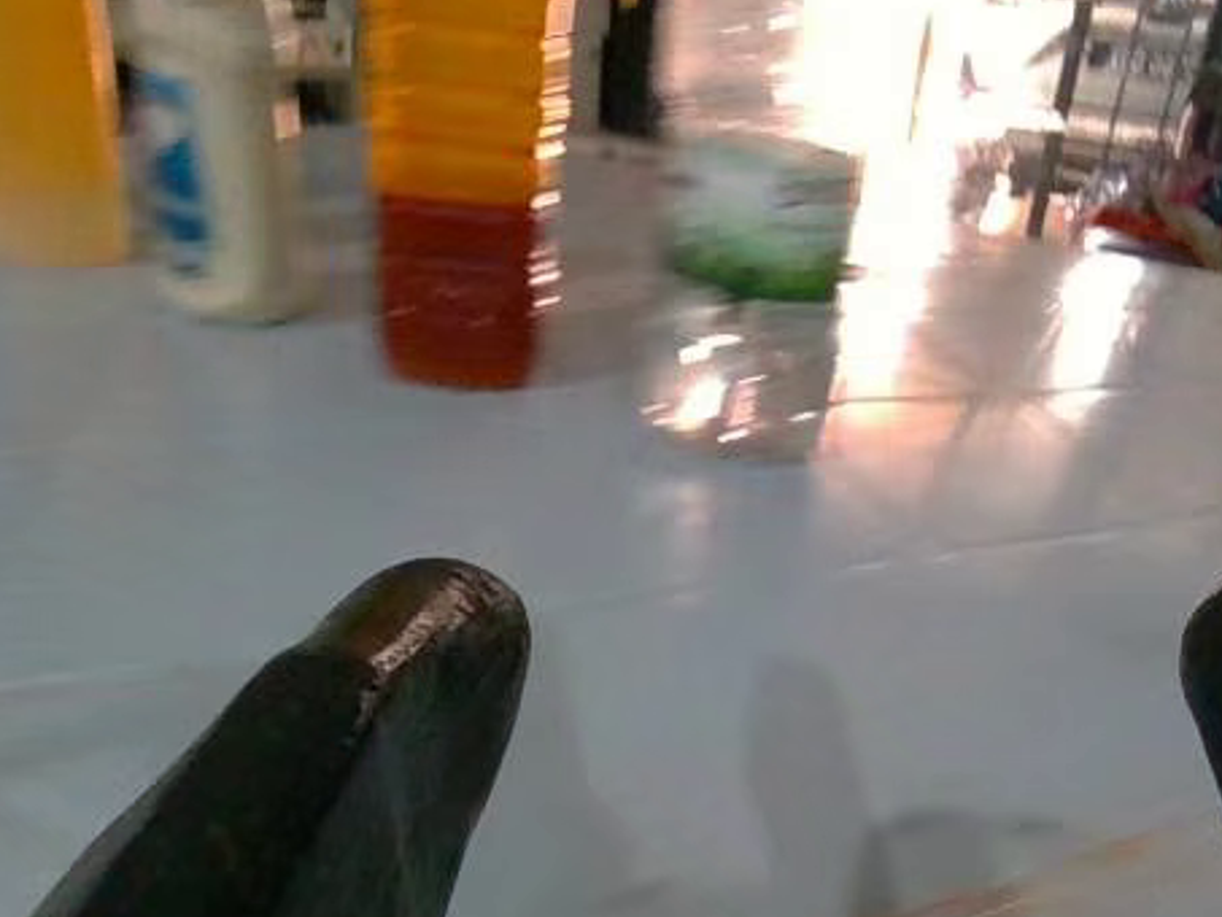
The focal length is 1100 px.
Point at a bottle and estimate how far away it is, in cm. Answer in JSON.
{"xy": [206, 1], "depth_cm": 32.8}
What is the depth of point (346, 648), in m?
0.08
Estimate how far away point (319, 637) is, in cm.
8.1
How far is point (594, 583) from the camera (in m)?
0.26
